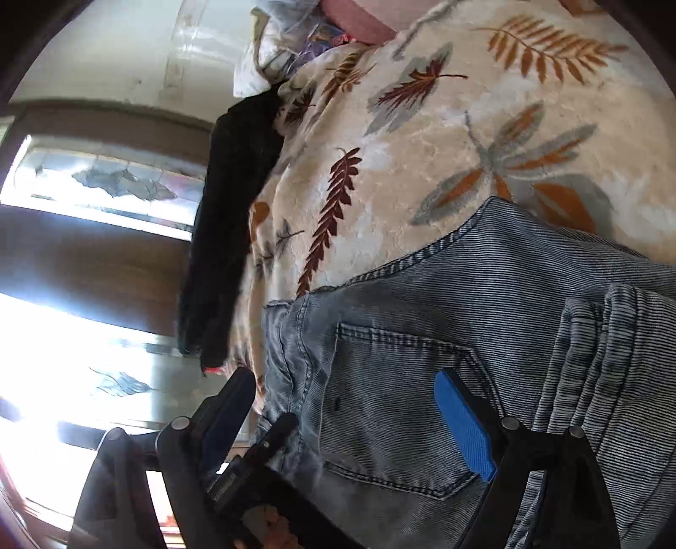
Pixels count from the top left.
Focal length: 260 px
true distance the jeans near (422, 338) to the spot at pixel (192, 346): 526 millimeters
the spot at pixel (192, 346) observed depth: 501 millimeters
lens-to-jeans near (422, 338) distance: 145 millimeters
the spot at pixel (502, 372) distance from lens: 109 millimeters
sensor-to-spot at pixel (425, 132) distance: 198 millimeters
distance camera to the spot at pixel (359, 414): 161 millimeters
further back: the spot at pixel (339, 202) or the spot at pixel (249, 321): the spot at pixel (249, 321)
